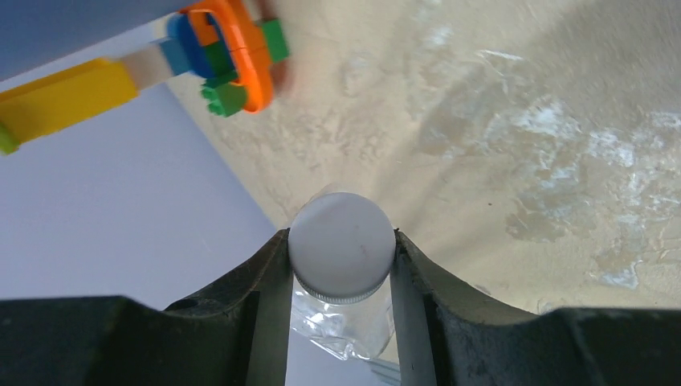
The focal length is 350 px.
1. Tell me the distance between the point at column 141, row 163 and the white cap seen at column 342, row 245. (in cm) Round it. Answer in JSON.
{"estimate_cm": 71}
2. Which is closest to the camera between the white cap seen at column 342, row 245 and the point at column 136, row 191? Answer in JSON.
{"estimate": "white cap seen at column 342, row 245"}
3. Distance of the point at column 254, row 233 from the lens (cm)? Round it. Answer in JSON.
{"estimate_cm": 73}
4. The point at column 63, row 343 is how far from the camera (cm)? Round it. Answer in JSON.
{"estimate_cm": 3}
5. closer one? the point at column 247, row 43 / the point at column 141, row 163
Answer in JSON.
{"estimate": "point at column 247, row 43"}
6. Distance from camera: which is greater, the point at column 453, row 271 or the point at column 575, row 129? Answer in JSON.
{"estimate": "point at column 453, row 271"}
